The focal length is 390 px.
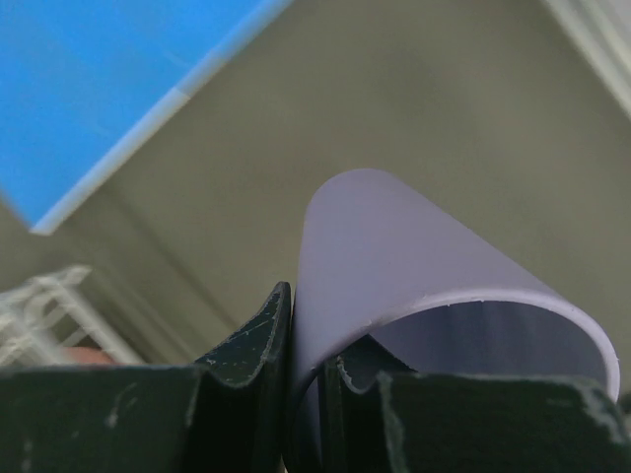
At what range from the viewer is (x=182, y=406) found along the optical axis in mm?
32

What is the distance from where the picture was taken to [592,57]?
0.293 metres

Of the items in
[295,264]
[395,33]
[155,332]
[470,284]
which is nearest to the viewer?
[470,284]

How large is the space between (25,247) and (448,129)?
39.8cm

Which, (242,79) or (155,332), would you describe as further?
(155,332)

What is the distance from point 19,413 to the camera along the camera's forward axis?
0.031m

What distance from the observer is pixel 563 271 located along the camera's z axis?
32.9 centimetres

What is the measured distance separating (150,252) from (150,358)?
10.8 centimetres

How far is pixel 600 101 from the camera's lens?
299 mm

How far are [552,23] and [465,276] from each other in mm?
303

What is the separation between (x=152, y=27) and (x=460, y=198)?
282mm

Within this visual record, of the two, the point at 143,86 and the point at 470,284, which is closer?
the point at 470,284

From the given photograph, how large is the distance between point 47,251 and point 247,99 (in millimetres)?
239

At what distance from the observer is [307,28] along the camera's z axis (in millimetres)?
302

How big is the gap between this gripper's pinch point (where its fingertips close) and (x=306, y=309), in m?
0.042

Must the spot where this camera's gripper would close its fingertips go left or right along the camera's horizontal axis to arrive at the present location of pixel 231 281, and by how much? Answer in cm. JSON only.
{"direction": "left", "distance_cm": 7.3}

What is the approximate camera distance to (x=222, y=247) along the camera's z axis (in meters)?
0.347

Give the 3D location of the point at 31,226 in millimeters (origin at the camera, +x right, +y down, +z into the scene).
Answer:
(-254, -12, 341)

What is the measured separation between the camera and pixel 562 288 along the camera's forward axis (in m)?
0.332

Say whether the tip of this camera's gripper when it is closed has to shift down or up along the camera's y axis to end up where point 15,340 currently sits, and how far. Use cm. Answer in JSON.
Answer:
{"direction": "down", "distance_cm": 6.8}

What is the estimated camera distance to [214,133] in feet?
1.068

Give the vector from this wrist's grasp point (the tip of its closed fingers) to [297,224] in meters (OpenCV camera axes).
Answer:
(-0.012, -0.034, 0.188)

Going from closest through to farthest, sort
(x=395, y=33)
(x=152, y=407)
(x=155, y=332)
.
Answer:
(x=152, y=407)
(x=395, y=33)
(x=155, y=332)

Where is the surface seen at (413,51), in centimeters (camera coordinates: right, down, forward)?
(7.7, -14.7, 30.0)

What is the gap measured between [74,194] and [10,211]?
0.250 ft

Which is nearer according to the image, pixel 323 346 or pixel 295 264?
pixel 323 346

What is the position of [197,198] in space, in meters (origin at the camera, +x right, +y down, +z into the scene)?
(-0.103, -0.036, 0.339)
